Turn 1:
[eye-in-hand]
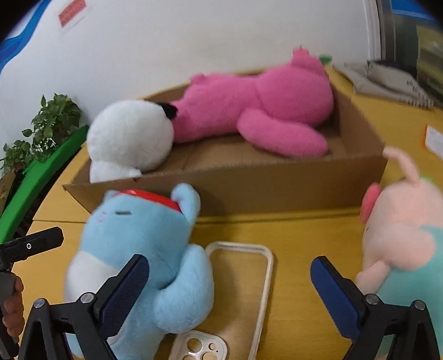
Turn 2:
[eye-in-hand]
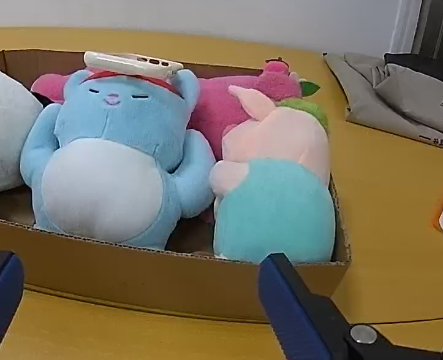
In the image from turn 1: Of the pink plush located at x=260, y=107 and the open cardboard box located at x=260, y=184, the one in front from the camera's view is the open cardboard box.
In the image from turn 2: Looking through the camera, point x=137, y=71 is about 30.9 cm away.
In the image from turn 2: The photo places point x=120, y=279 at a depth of 26.7 cm.
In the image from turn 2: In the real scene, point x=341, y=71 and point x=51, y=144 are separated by 64.2 cm, point to point.
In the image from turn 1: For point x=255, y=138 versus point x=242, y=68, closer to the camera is point x=255, y=138.
